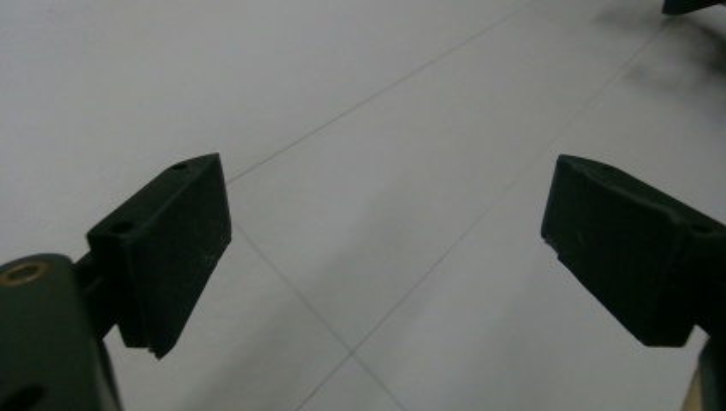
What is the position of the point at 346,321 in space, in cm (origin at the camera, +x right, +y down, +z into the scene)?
(-0.6, 4.5, 14.5)

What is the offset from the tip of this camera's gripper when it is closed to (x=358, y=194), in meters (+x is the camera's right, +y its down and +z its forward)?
(-0.007, -0.001, 0.070)

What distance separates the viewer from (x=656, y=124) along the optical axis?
255mm

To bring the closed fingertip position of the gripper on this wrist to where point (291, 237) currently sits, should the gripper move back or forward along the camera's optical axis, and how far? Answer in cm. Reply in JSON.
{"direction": "forward", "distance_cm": 5.2}

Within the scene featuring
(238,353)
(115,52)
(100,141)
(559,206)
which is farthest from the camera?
(115,52)

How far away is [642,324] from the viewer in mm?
69

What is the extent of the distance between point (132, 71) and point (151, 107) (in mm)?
31

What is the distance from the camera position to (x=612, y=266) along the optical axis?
0.076 metres

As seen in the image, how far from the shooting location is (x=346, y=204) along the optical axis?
174 millimetres

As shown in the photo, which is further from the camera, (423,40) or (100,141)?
(423,40)

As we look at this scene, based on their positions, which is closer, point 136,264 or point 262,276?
point 136,264

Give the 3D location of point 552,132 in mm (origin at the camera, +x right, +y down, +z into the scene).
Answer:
(117, -45, 230)

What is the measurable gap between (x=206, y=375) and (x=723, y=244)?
0.459ft

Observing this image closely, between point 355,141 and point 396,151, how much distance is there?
0.022 meters

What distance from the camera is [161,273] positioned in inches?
2.70

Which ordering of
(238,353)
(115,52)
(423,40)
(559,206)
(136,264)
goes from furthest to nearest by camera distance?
(423,40) → (115,52) → (238,353) → (559,206) → (136,264)

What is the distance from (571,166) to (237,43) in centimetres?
20.5

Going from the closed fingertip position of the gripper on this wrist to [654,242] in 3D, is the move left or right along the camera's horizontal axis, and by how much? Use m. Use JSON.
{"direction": "right", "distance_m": 0.048}

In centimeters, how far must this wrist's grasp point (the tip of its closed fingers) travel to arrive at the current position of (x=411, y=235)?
6.8

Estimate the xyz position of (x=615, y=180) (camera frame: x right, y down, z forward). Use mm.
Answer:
(54, -5, 79)

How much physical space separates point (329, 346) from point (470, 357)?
2.20 inches

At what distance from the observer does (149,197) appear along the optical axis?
0.074 metres

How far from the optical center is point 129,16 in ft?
0.730

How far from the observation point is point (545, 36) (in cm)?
29.1

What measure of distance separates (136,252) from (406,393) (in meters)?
0.109

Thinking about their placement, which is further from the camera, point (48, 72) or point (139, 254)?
point (48, 72)

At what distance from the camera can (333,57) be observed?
0.756ft
